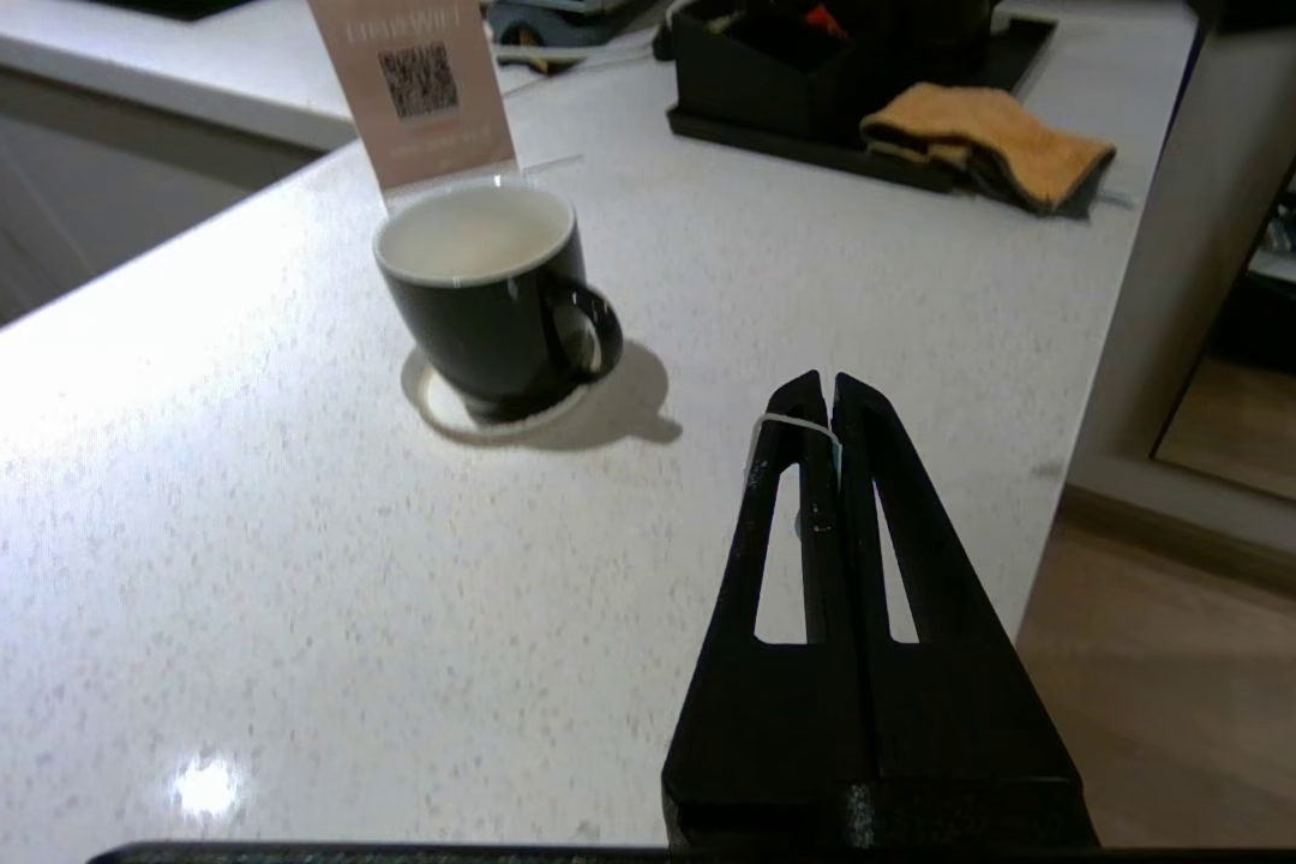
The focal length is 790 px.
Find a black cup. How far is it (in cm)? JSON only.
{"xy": [479, 253], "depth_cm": 39.3}
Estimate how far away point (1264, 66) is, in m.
0.833
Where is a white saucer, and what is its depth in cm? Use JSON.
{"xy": [431, 394], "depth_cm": 42.0}
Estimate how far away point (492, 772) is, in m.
0.283
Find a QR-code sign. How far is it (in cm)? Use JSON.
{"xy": [420, 82], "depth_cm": 52.6}
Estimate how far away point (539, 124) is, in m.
0.648
